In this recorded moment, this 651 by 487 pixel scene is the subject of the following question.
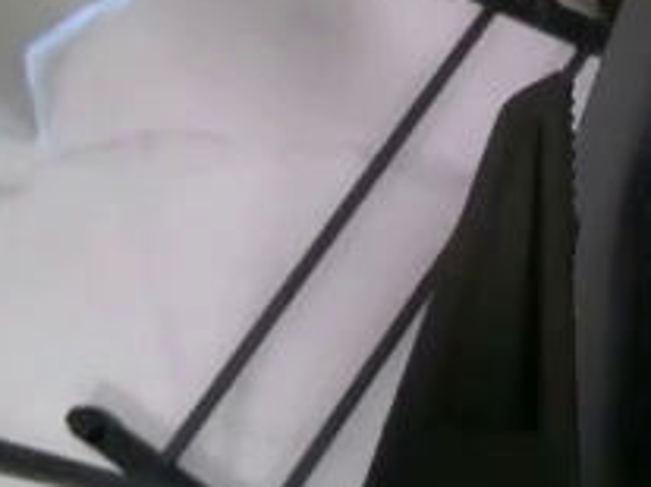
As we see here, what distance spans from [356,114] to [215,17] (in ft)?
0.91

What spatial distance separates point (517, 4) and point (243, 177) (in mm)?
429

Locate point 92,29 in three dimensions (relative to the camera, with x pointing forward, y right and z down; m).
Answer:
(1.533, -0.326, -0.310)

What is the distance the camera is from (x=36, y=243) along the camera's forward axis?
1434 millimetres

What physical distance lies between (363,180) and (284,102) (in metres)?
0.17

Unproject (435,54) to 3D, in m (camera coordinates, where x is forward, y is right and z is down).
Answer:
(1.362, 0.149, -0.254)

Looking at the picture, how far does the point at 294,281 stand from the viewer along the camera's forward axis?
129.1 cm

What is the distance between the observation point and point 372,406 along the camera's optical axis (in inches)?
47.35

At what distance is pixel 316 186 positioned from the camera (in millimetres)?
1340

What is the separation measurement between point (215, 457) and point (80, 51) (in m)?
0.63

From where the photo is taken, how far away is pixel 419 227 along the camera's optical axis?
127.5cm

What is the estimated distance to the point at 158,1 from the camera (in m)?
1.52

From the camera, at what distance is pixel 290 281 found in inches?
50.89

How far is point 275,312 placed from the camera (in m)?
1.28

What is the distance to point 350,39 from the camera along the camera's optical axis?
141.1cm

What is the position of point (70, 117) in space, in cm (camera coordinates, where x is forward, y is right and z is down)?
(149.2, -34.2, -17.7)
